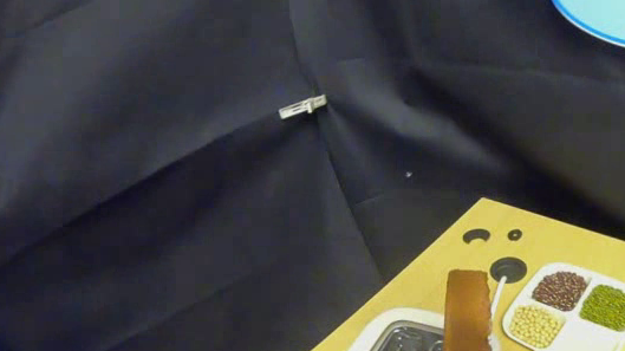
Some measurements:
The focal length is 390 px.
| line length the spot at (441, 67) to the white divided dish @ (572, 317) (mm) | 531 |
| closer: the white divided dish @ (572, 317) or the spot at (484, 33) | white divided dish @ (572, 317) |
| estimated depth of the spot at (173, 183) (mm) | 760 |
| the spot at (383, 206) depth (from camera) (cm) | 96.9 |
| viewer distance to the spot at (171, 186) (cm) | 76.0 |
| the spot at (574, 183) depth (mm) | 535 |
